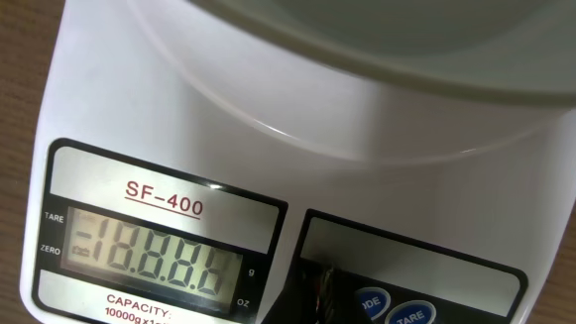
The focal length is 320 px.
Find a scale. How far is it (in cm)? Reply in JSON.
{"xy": [232, 167], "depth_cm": 8.9}
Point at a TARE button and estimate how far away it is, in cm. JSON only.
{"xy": [410, 317], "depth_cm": 9.6}
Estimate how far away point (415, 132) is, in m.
0.087
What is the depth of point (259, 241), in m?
0.093
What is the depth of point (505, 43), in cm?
9.2
